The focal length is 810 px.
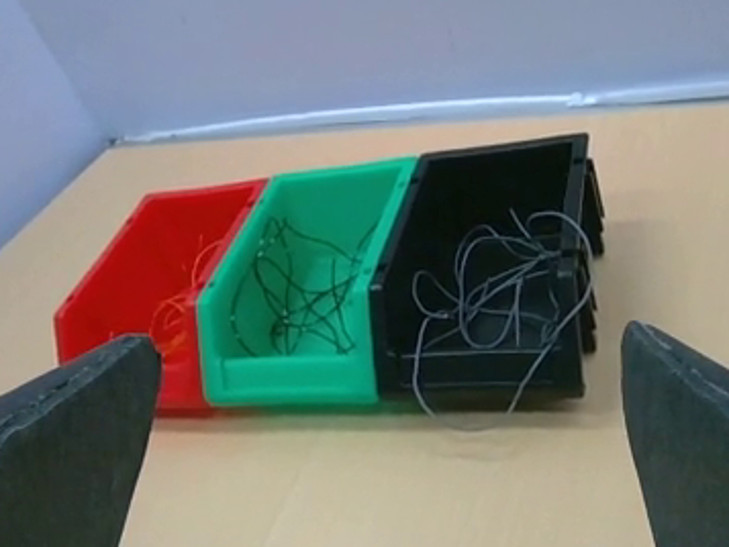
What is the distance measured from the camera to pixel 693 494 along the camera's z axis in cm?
11.1

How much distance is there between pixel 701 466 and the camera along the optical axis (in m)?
0.11

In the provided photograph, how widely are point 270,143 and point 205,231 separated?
21.4cm

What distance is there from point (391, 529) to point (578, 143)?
0.862 feet

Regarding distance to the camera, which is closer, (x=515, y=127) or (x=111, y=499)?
(x=111, y=499)

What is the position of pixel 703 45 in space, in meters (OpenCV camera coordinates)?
(0.282, -0.189, 0.646)

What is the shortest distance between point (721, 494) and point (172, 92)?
93.7cm

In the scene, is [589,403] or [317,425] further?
[317,425]

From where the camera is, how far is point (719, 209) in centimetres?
53.3

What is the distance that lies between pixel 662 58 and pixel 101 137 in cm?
69.5

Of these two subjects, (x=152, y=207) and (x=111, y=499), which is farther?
(x=152, y=207)

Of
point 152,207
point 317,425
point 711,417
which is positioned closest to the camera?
point 711,417

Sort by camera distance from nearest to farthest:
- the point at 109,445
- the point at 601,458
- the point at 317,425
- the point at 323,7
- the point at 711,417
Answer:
the point at 711,417
the point at 109,445
the point at 601,458
the point at 317,425
the point at 323,7

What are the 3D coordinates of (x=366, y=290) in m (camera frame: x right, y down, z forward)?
(0.002, 0.010, 0.462)

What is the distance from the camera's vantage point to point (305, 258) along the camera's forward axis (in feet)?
2.04

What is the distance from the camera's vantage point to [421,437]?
47.3 cm

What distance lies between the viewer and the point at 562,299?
1.406ft

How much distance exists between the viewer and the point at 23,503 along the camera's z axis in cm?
10.2

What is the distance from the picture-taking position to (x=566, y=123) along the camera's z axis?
0.69 meters

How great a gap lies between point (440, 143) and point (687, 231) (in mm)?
272

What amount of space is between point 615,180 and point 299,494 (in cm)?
32.5

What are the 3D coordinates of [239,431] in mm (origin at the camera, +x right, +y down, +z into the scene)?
(-80, 102, 530)

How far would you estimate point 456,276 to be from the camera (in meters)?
0.56
